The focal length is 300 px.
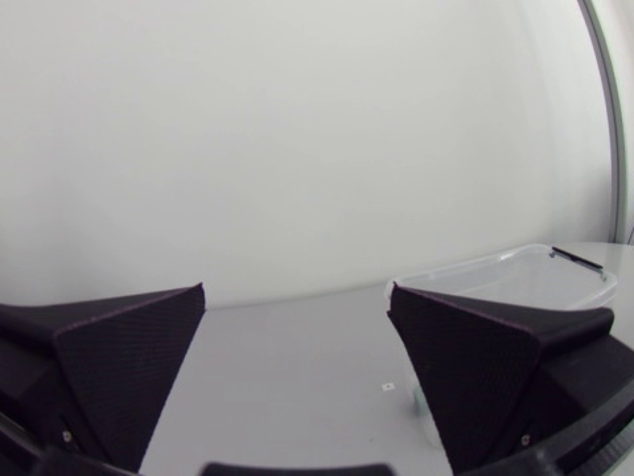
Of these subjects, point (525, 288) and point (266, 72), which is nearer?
point (525, 288)

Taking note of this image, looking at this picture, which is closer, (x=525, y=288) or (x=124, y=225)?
(x=525, y=288)

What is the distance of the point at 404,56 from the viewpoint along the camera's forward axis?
654mm

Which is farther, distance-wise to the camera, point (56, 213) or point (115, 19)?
point (56, 213)

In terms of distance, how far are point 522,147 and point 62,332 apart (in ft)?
3.45

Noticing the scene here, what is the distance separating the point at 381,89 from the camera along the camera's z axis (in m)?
0.67

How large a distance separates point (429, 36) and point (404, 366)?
80.2 centimetres

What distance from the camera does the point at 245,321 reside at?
2.198 ft

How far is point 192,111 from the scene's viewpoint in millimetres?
626

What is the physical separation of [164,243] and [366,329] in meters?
0.53

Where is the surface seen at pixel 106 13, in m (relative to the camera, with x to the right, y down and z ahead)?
(-0.589, -0.626, 0.505)

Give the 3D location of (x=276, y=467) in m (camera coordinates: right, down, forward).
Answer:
(-0.043, 0.284, 0.287)

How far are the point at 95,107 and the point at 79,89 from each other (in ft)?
0.31

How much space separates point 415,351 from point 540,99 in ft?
3.61

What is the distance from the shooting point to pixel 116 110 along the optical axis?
592 mm

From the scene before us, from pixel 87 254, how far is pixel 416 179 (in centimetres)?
93.5

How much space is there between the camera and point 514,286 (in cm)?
39.7

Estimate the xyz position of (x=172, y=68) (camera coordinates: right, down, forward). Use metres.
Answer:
(-0.353, -0.416, 0.589)

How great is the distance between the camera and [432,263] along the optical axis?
0.80 meters

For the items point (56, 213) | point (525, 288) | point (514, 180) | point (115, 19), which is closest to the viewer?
point (525, 288)

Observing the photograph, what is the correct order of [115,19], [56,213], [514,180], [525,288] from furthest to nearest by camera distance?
[514,180]
[56,213]
[115,19]
[525,288]

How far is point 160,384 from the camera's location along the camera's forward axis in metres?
0.07

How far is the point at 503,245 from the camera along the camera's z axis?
0.83 m
